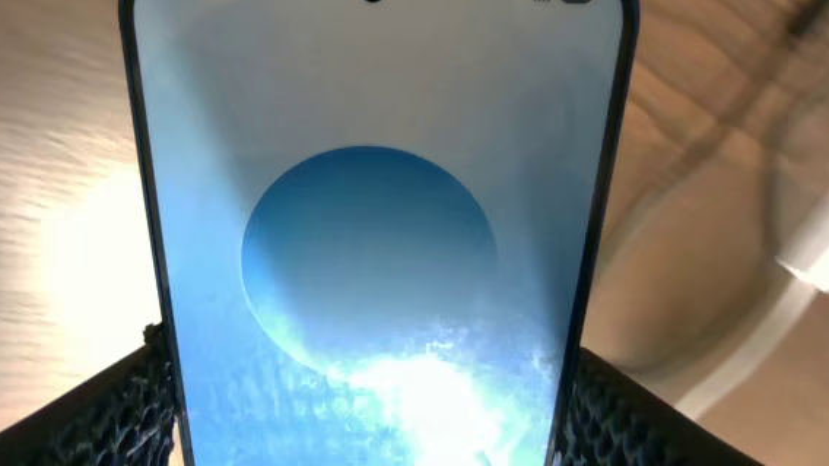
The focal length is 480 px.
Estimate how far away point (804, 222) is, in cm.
35.4
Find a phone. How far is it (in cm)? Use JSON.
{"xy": [378, 92], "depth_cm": 6.9}
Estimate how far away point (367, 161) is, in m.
0.072
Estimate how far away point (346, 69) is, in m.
0.068
